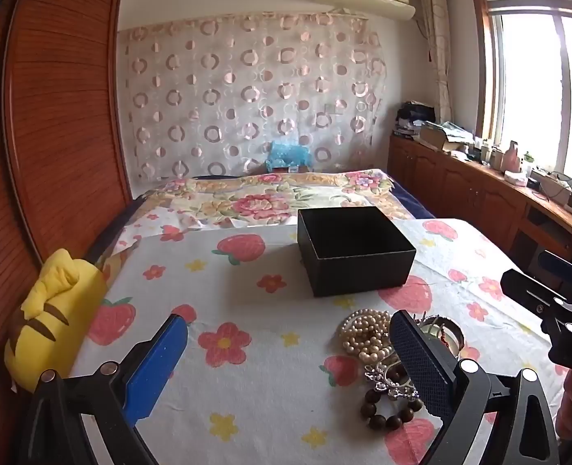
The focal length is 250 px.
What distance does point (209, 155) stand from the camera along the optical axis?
2.027 m

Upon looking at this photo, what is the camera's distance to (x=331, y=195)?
129.8 cm

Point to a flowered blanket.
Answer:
[273,199]

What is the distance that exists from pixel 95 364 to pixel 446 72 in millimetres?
2588

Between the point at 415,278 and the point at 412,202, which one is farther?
the point at 412,202

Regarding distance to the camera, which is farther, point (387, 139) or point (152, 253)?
point (387, 139)

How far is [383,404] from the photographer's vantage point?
169mm

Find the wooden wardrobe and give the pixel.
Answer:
(45,129)

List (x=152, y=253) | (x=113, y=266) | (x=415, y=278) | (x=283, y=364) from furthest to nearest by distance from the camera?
(x=113, y=266), (x=152, y=253), (x=415, y=278), (x=283, y=364)

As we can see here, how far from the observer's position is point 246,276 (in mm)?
328

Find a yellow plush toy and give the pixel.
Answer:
[55, 321]

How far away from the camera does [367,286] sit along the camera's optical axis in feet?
0.958

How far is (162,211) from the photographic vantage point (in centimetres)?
104.1

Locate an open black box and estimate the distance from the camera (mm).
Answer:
[355,248], 370 mm

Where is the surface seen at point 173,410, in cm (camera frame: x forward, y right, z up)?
(16.2, -10.0, -15.4)

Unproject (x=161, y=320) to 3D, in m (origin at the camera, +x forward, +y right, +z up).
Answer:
(0.255, -0.146, -0.101)

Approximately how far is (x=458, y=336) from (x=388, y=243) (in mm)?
170

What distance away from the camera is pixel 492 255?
0.351 meters

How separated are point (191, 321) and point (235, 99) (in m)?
2.004

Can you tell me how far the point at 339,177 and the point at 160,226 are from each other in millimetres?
1042

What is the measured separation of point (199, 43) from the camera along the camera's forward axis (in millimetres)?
1535
